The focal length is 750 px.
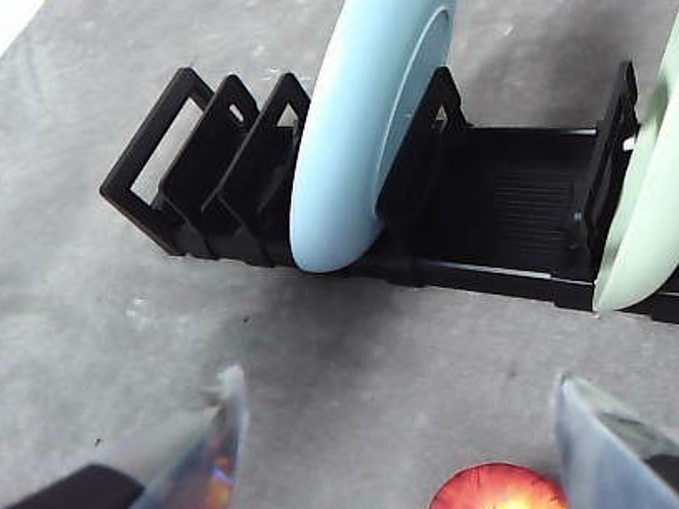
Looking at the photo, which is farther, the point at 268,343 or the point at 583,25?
the point at 583,25

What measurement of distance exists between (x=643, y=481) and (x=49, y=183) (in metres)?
0.697

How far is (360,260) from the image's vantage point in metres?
0.463

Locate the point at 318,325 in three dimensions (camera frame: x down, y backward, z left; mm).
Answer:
(45, -474, 13)

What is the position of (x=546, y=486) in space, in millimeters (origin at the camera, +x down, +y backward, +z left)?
(93, -296, -83)

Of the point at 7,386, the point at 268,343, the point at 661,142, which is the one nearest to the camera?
the point at 661,142

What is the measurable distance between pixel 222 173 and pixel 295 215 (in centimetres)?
21.7

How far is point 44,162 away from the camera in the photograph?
738 millimetres

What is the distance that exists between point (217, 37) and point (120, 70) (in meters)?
0.115

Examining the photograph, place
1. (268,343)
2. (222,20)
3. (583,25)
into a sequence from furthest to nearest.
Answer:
1. (222,20)
2. (583,25)
3. (268,343)

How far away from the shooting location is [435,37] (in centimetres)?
39.2

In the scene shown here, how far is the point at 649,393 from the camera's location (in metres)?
0.353

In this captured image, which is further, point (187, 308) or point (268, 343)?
point (187, 308)

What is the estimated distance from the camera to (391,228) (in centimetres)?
41.6

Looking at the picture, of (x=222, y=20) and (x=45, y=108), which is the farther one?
(x=45, y=108)

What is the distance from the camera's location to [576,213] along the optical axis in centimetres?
35.3

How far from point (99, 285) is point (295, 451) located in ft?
0.812

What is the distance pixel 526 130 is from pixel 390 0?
16.7 centimetres

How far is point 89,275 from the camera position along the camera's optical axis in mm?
609

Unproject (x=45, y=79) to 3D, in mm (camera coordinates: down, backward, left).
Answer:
(-189, -837, 314)

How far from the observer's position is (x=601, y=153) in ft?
1.197

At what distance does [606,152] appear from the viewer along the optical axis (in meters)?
0.371

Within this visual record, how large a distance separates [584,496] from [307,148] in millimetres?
235
